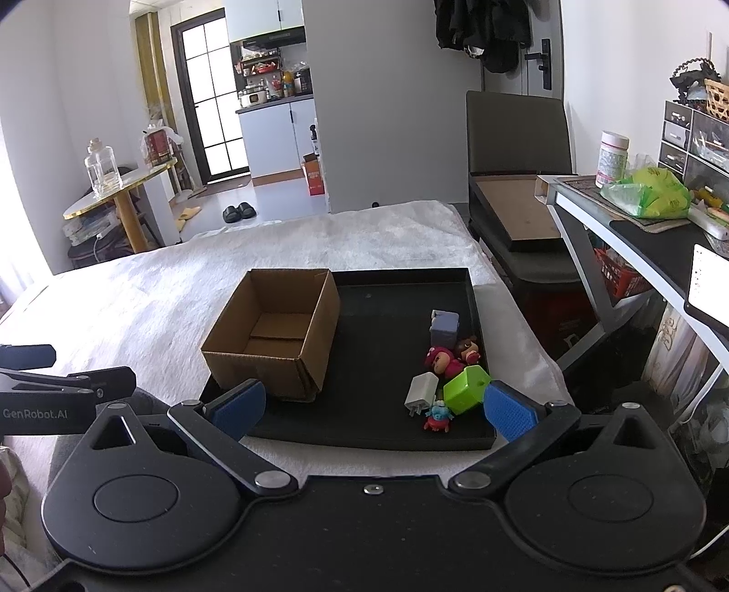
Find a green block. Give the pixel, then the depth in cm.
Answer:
(465, 390), 37.9 cm

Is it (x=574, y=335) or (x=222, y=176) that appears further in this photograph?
(x=222, y=176)

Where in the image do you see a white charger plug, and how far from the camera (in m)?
(422, 392), 0.417 m

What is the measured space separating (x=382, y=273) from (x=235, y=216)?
187.1 cm

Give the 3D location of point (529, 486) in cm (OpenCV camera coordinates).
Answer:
(2.9, 3.4, 5.1)

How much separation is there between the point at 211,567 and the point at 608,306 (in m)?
0.789

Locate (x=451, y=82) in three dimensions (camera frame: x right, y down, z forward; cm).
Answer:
(39.8, -111.7, 145.6)

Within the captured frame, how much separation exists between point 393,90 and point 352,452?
165.5 cm

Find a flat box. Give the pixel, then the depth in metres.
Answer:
[515,214], 0.814 metres

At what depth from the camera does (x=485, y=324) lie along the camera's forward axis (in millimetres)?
527

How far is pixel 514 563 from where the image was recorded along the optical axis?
3.5 cm

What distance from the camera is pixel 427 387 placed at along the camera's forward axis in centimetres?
42.0

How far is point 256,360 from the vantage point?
394mm

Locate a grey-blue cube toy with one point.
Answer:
[444,328]

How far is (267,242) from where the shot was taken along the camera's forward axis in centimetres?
87.4

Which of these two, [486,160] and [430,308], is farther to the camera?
[486,160]

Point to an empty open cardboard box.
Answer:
(274, 335)

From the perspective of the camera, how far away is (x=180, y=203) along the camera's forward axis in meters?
2.721

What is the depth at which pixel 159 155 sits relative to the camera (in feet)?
3.477

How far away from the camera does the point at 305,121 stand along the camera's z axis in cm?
247.6

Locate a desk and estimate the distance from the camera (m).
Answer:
[638,237], 0.295 m

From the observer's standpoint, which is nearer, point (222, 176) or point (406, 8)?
point (406, 8)

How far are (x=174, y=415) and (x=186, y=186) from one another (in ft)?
11.715
